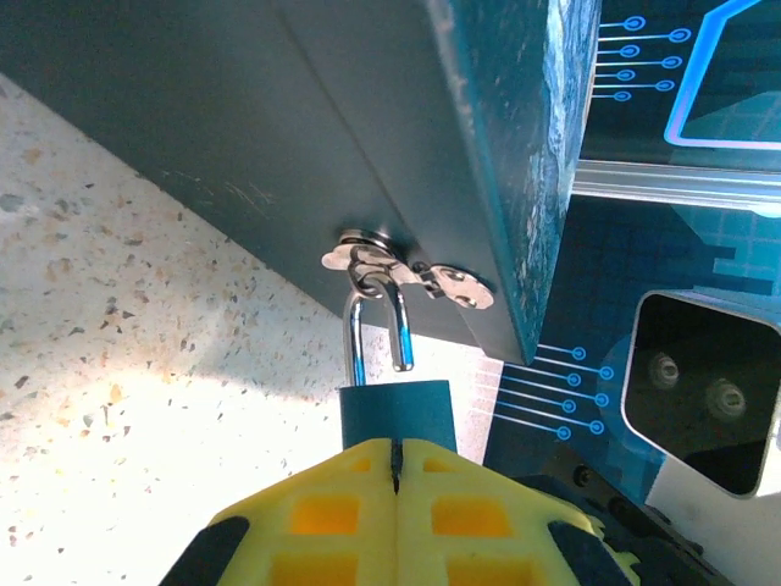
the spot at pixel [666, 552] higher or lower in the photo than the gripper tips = lower
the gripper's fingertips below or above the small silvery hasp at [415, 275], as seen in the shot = below
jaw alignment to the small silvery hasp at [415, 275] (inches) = 0.1 right, then 1.3 up
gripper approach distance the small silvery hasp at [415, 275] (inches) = 0.8
